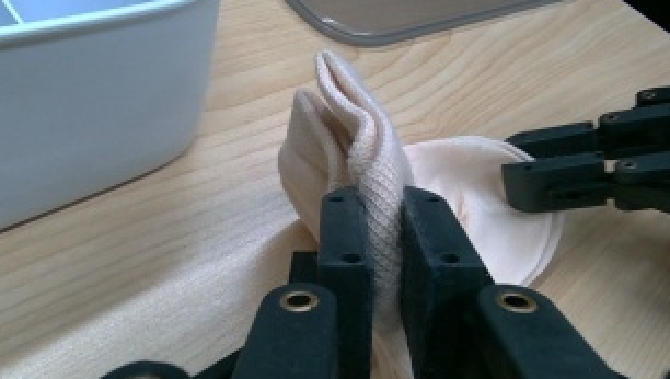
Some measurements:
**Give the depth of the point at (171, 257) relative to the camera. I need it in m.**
0.167m.

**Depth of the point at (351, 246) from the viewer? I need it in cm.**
8.3cm.

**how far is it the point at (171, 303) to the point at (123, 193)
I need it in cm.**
4.8cm.

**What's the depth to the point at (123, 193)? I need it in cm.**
17.7cm.

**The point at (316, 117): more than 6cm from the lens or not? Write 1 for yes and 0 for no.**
1

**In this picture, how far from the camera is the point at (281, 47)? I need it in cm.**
25.8cm.

